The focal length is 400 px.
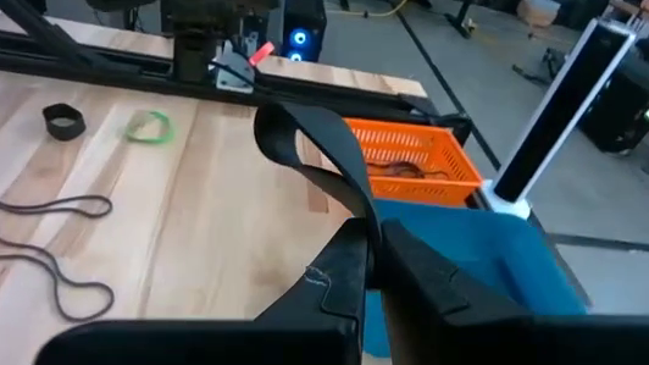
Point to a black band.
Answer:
[319,156]

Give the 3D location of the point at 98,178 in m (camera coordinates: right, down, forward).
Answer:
(-0.225, -0.004, 0.403)

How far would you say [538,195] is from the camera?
2100 mm

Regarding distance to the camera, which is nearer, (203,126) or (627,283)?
(203,126)

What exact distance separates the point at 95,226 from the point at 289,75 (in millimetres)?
405

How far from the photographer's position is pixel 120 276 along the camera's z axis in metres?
0.33

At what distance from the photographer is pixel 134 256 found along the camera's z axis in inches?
13.61

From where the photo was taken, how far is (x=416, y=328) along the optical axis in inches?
2.80

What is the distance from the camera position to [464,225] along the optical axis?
39.6 cm

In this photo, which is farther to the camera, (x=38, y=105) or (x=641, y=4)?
(x=641, y=4)

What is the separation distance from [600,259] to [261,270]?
2.00 meters

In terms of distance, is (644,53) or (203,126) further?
(644,53)

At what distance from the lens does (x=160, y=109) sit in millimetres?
518

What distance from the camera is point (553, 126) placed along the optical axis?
1609 millimetres

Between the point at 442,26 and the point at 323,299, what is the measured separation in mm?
4662

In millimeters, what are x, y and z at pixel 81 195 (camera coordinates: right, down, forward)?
(-230, 12, 383)

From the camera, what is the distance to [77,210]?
0.37 m

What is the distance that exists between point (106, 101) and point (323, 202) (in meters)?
0.30
